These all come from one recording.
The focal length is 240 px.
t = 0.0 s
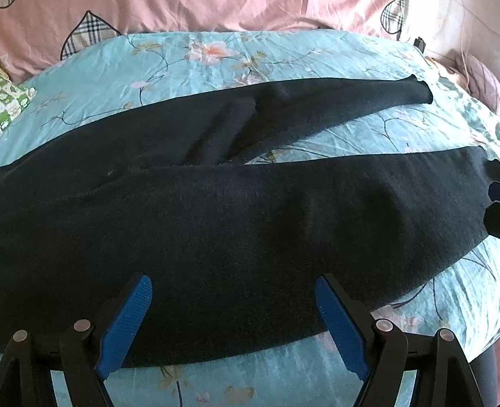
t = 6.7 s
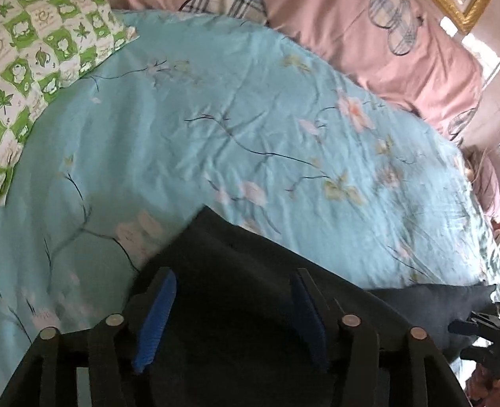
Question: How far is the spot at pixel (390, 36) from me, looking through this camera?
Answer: ~41 centimetres

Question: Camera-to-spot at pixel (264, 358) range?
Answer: ~14 centimetres

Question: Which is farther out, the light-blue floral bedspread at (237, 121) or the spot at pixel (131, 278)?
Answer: the light-blue floral bedspread at (237, 121)

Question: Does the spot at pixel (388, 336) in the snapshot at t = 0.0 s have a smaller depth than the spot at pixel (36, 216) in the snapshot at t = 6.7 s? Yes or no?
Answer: yes

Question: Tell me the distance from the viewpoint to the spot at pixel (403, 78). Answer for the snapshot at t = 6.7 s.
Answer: ~51 centimetres

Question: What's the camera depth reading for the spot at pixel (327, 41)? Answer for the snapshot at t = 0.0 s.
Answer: ~49 centimetres

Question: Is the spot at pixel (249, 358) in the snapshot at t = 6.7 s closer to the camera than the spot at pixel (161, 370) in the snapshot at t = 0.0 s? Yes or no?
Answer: no

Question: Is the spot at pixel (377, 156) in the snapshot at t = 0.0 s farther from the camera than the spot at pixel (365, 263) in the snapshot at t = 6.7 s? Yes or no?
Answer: no

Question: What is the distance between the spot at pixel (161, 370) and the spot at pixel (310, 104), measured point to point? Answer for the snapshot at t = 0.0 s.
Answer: ~30 centimetres

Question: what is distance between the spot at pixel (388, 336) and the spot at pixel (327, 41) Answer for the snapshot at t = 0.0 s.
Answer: ~63 centimetres

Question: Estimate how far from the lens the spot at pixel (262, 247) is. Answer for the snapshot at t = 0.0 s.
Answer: ~16 centimetres

